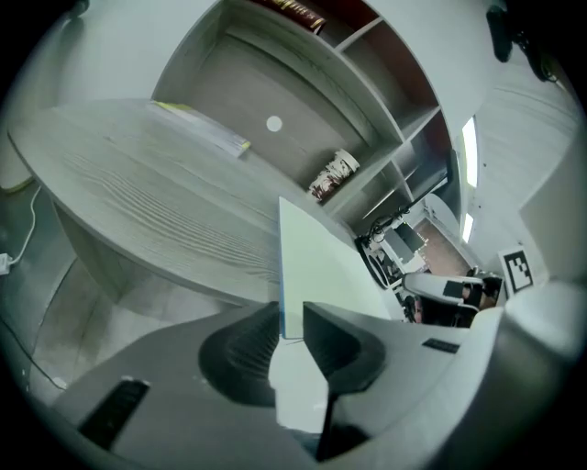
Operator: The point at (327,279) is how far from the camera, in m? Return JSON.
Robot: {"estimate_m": 0.180}
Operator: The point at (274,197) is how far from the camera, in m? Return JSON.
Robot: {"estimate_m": 0.254}
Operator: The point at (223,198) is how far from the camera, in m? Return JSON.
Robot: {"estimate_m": 0.153}
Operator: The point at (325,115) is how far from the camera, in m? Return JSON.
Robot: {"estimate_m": 0.350}
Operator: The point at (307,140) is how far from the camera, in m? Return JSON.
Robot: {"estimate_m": 0.405}
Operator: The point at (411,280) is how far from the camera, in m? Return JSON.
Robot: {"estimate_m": 0.142}
